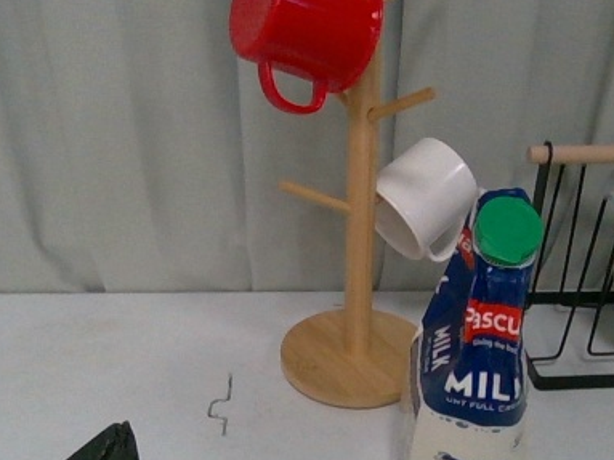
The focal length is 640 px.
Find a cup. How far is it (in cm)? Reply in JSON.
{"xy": [305, 13], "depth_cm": 35.4}
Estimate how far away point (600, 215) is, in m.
0.511
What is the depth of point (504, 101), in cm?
51.4
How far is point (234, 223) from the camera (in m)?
0.573
